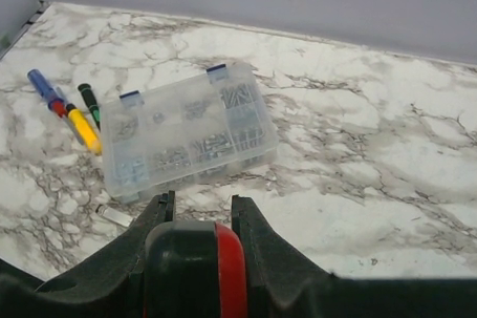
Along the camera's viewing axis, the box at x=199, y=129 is 49.1 cm out.
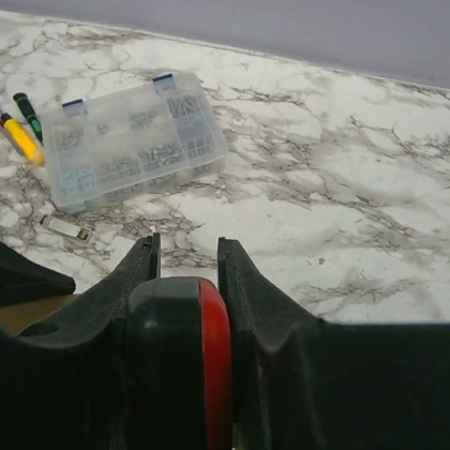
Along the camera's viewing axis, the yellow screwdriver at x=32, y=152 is 51.8 cm out.
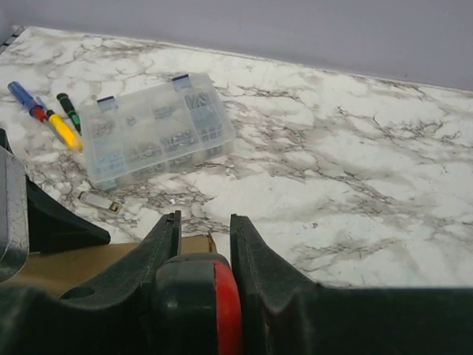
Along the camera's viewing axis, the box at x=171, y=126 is 49.9 cm out.
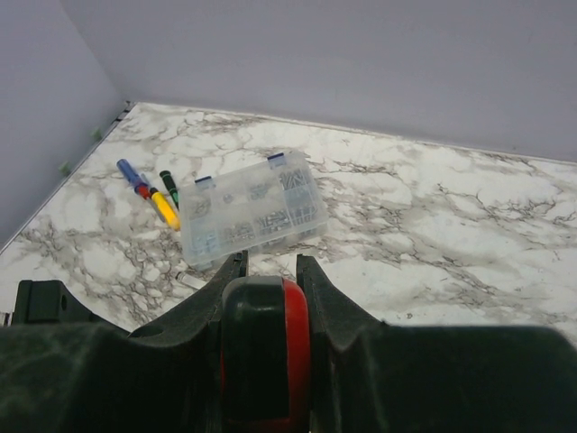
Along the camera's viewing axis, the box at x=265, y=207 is 50.6 cm out.
